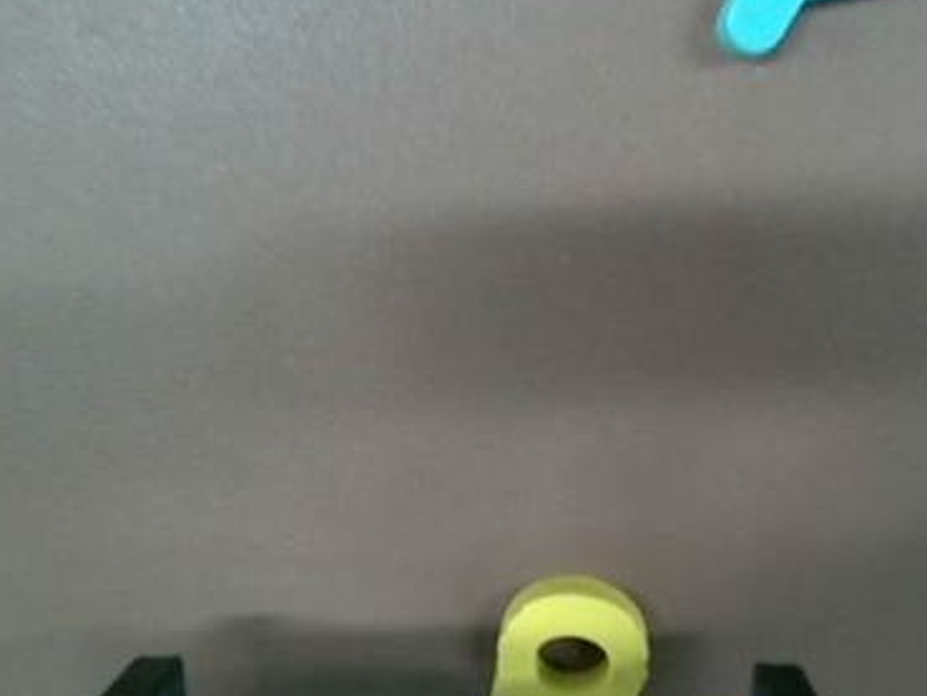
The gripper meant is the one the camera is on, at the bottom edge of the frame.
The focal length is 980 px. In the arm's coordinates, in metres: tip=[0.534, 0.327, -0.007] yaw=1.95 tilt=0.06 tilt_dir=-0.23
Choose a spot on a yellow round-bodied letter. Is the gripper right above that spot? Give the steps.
Yellow round-bodied letter: pixel (569, 659)
Where the gripper would land: (477, 686)
Error right in the picture ≈ 0.015 m
Error up in the picture ≈ 0.006 m
Picture right, in the arm's axes = (cos(yaw), sin(yaw)) = (cos(1.95), sin(1.95)) = (-0.370, 0.929)
Picture up, in the arm's axes = (-sin(yaw), cos(yaw)) = (-0.929, -0.370)
Move = error right × picture right + error up × picture up = 0.015 × (-0.370, 0.929) + 0.006 × (-0.929, -0.370) = (-0.011, 0.012) m
Goal = tip + move = (0.534, 0.327) + (-0.011, 0.012) = (0.523, 0.339) m
Length of the move = √((-0.011)² + 0.012²) = 0.016 m
Lined up (within 0.02 m)? 0.016 < 0.02, so yes
